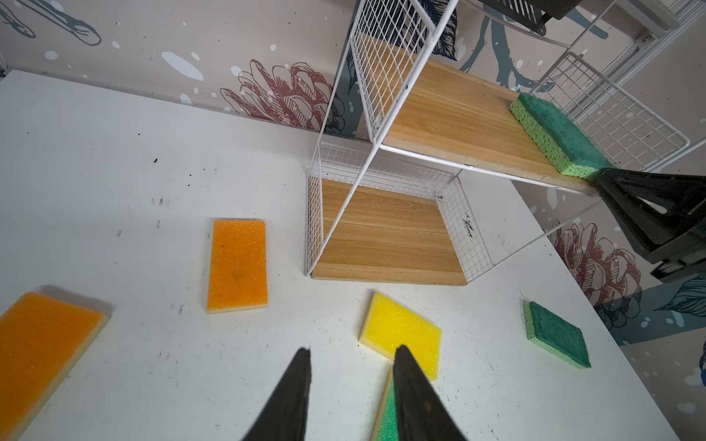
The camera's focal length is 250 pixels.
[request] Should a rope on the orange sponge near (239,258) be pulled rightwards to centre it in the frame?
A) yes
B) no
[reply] A
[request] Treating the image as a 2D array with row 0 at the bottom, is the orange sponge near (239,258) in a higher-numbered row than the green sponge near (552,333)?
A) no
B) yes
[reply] B
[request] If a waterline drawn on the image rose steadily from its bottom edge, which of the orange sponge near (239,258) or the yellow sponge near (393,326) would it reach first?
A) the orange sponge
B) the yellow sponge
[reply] B
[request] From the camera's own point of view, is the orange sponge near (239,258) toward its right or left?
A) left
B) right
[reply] A
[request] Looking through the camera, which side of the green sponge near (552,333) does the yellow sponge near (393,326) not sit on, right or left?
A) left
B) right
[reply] B
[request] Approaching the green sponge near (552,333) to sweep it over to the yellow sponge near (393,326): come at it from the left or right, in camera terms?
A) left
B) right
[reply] B
